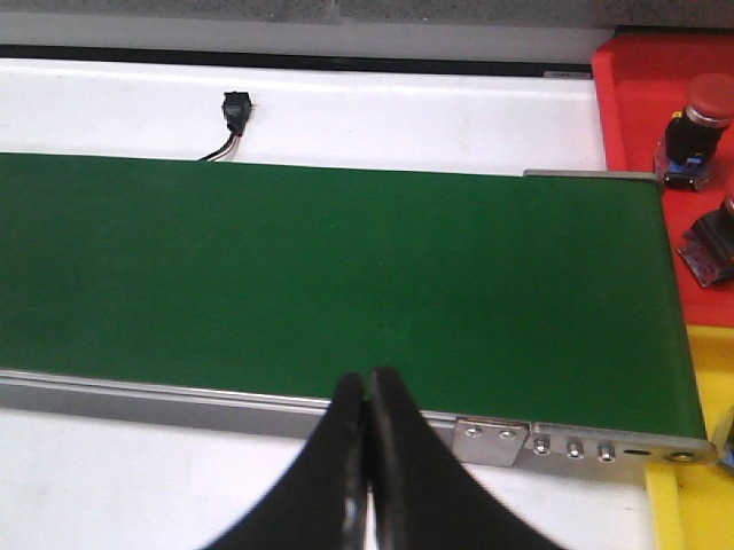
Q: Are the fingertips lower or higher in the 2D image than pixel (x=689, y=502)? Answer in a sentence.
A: The fingertips are higher in the 2D image.
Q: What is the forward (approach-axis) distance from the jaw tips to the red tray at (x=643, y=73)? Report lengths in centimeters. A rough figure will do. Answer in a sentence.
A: The approach-axis offset between the TCP and the red tray at (x=643, y=73) is 39 cm.
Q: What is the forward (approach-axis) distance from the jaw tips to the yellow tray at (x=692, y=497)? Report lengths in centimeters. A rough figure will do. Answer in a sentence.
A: The approach-axis offset between the TCP and the yellow tray at (x=692, y=497) is 14 cm.
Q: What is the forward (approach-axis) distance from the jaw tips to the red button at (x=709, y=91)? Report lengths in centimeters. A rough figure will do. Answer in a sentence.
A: The approach-axis offset between the TCP and the red button at (x=709, y=91) is 27 cm.
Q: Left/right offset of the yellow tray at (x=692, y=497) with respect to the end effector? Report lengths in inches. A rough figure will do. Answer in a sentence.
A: The lateral offset of the yellow tray at (x=692, y=497) from the gripper fingertips is 7 in to the right.
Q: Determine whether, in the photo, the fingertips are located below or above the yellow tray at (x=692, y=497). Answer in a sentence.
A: In the photo, the fingertips are above the yellow tray at (x=692, y=497).
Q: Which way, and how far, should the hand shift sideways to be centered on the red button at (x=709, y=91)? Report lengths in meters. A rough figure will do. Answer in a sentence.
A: Lining my fingers up with the red button at (x=709, y=91) takes a sideways move of 0.21 m to the right.
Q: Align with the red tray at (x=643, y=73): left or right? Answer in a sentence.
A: For alignment with the red tray at (x=643, y=73), the direction of travel is right.
